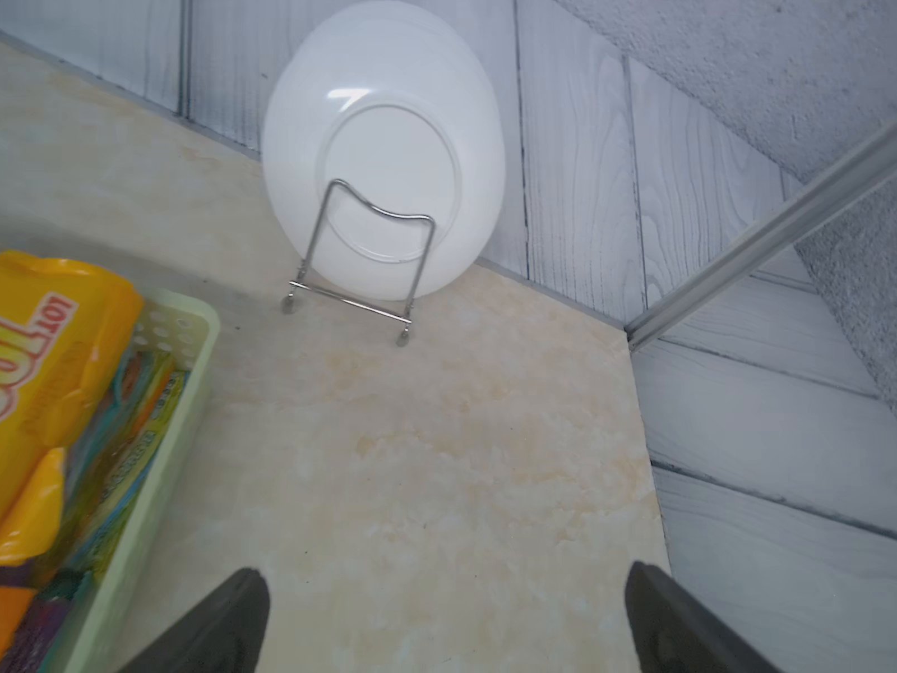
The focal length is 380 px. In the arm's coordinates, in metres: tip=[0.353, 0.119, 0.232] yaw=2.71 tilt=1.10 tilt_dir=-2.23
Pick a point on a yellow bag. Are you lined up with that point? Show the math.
Yellow bag: pixel (17, 374)
Going straight down, the gripper lands at: (325, 607)
Gap right in the picture ≈ -0.162 m
Gap up in the picture ≈ 0.074 m
Picture right, in the arm's axes = (cos(yaw), sin(yaw)) = (cos(2.71), sin(2.71)) = (-0.908, 0.418)
Picture up, in the arm's axes = (-sin(yaw), cos(yaw)) = (-0.418, -0.908)
Move = gap right · picture right + gap up · picture up = -0.162 · (-0.908, 0.418) + 0.074 · (-0.418, -0.908) = (0.116, -0.135) m
Target = tip + move = (0.353, 0.119) + (0.116, -0.135) = (0.469, -0.016) m
Distance to move = √(0.116² + (-0.135)²) = 0.178 m
Lined up (within 0.02 m)? 0.178 ≥ 0.02, so no
